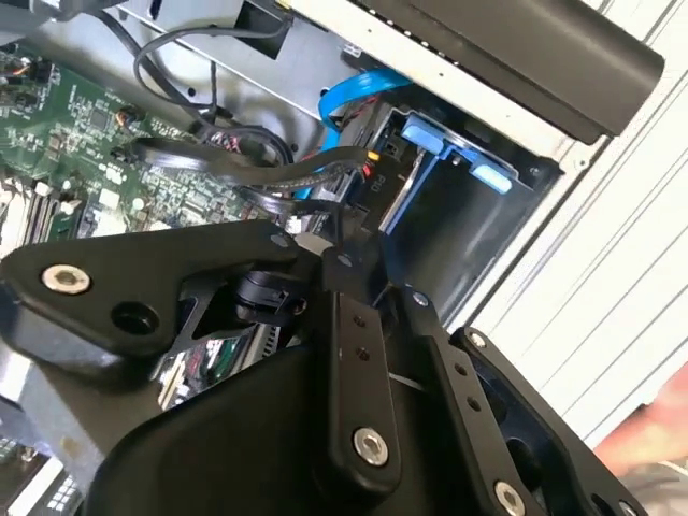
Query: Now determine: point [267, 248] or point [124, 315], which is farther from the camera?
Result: point [267, 248]
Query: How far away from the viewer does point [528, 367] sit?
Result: 387 mm
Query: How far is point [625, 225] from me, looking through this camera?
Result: 331 mm
